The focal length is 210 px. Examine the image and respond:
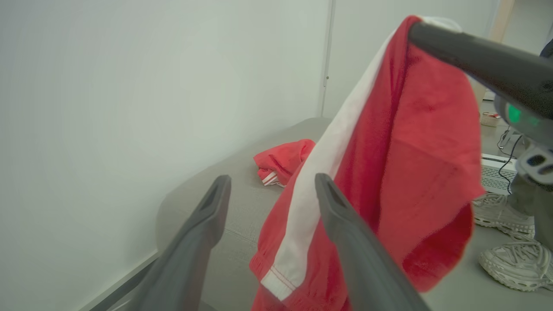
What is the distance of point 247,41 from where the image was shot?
827 mm

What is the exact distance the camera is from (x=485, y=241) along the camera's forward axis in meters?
0.771

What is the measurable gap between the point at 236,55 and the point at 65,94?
555 millimetres

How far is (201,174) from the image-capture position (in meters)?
0.608

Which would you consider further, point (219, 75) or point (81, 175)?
point (219, 75)

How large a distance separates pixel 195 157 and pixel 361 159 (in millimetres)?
719

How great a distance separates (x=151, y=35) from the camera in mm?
518

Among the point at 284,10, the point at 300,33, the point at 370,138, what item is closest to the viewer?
the point at 370,138

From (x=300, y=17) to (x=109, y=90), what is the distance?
3.489 feet

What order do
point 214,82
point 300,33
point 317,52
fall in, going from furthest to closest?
1. point 317,52
2. point 300,33
3. point 214,82

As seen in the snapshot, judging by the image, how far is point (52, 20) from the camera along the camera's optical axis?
0.353m

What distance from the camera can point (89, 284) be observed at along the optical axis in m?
0.536

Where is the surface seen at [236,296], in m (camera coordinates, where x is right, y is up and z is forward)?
(-0.082, -0.269, 0.423)

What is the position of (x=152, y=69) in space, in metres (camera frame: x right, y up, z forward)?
(-0.330, 0.255, 0.546)

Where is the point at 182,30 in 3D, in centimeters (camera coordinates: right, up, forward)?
(-26.9, 38.6, 58.4)

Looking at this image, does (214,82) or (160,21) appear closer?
(160,21)

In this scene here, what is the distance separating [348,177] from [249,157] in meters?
0.548

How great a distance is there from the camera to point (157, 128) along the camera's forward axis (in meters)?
0.605

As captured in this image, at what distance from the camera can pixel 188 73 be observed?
64.2 cm

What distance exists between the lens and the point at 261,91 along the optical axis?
100.3cm

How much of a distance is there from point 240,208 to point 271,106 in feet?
2.583

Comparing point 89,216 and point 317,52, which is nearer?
point 89,216

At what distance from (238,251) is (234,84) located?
2.169 feet
